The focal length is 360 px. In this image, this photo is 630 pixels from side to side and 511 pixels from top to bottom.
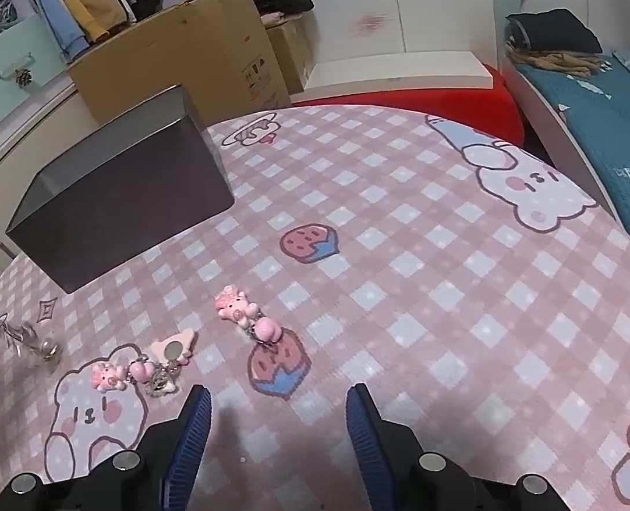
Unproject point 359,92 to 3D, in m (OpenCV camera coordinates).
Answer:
(0.156, -0.547, 1.109)

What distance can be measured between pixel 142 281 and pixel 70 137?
0.869 metres

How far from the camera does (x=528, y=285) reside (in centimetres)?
13.9

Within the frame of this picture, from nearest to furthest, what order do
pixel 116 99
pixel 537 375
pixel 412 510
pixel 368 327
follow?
pixel 412 510 < pixel 537 375 < pixel 368 327 < pixel 116 99

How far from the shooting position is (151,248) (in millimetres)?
220

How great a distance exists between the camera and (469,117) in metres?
1.053

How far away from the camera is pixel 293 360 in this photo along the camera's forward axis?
14.3cm

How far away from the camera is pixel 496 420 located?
0.350ft

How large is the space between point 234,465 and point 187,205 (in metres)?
0.155

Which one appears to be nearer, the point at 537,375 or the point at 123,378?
the point at 537,375

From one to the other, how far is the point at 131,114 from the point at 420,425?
27.8cm

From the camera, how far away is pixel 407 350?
134mm

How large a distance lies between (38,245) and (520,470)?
27.8cm

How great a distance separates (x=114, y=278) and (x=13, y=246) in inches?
27.15

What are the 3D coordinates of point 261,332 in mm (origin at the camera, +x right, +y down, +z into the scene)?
(-22, 31, 144)

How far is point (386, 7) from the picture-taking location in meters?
1.115

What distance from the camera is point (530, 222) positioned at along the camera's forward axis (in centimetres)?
16.1

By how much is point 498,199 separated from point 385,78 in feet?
3.491

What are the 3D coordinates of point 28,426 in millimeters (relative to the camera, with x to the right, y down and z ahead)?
(-170, 97, 145)

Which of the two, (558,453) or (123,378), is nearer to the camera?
(558,453)

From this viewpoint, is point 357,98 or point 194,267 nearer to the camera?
point 194,267

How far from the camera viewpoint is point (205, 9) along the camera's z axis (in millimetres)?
625

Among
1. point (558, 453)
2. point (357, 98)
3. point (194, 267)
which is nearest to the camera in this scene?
point (558, 453)
